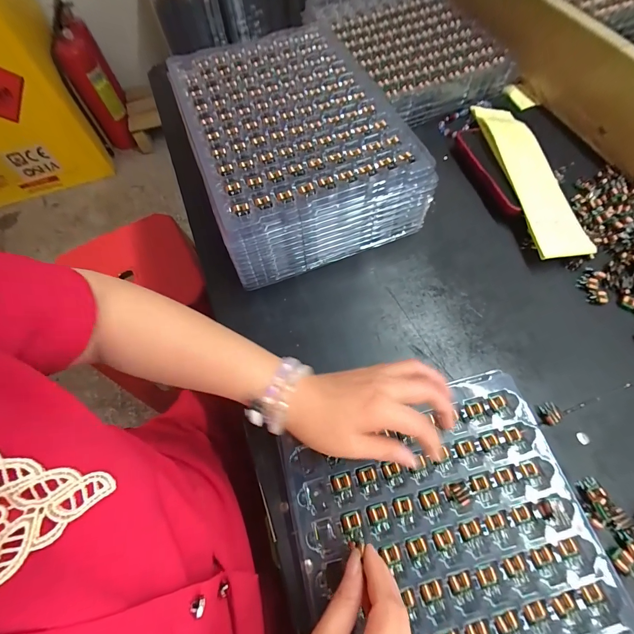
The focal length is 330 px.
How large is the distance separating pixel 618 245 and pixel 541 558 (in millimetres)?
360

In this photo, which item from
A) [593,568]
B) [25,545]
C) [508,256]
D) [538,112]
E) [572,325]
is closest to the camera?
[25,545]

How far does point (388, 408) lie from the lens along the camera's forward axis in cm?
23.9

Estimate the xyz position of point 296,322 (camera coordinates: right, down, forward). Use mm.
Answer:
(-24, 7, 390)

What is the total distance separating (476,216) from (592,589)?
396 millimetres

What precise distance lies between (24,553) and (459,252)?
1.473 feet

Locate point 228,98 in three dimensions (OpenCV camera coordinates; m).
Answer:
(-0.114, -0.281, 0.424)

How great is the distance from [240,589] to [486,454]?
0.801 feet

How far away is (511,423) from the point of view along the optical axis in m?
0.311

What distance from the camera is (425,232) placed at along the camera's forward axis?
0.436m

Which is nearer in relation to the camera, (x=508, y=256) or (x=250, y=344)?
(x=250, y=344)

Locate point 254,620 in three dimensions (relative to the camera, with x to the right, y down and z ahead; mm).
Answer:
(-53, 257, 279)

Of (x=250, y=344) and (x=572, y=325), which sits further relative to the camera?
(x=572, y=325)

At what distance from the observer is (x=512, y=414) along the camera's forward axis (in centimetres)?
31.3

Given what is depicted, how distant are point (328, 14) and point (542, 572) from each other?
86.8 centimetres

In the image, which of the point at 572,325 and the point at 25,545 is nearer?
the point at 25,545

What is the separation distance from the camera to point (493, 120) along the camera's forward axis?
48.8cm

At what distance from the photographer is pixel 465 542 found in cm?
27.9

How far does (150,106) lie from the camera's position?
157.1cm

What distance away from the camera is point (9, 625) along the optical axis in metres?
0.133

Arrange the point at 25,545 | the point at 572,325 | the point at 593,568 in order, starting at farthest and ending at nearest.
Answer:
the point at 572,325, the point at 593,568, the point at 25,545

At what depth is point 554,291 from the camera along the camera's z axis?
1.275 ft

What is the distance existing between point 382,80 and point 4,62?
1538mm
